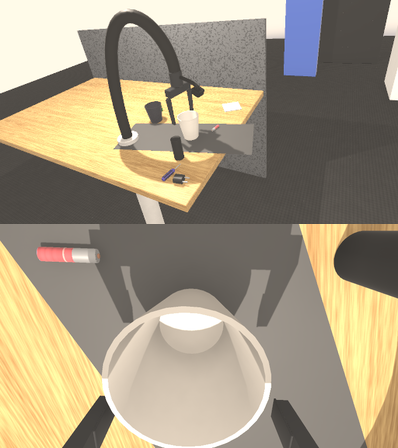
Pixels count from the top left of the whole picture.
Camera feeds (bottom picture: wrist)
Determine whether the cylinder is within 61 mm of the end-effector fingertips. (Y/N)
N.

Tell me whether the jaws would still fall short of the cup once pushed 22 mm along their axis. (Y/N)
Y.

